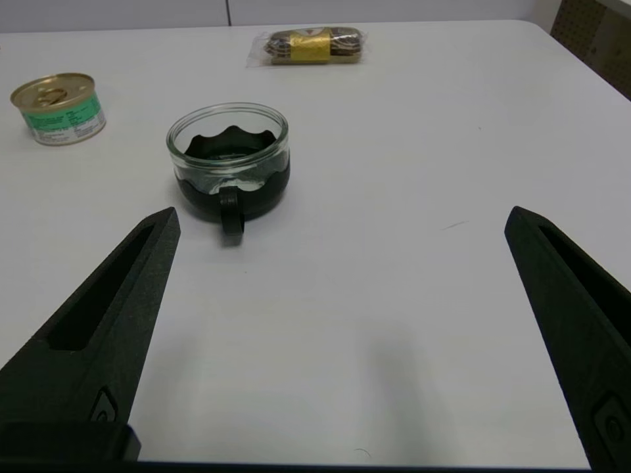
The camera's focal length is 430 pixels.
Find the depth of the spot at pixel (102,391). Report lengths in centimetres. 8.3
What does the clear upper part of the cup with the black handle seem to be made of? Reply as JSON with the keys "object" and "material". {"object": "cup", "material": "glass"}
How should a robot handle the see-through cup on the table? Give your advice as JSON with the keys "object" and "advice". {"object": "cup", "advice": "Grip it gently and keep it upright, since it could break if squeezed hard or dropped."}
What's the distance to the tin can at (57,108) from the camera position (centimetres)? 36.9
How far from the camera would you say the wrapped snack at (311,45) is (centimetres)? 51.3
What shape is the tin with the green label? A short, round cylinder
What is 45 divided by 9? 45 divided by 9 is 5.
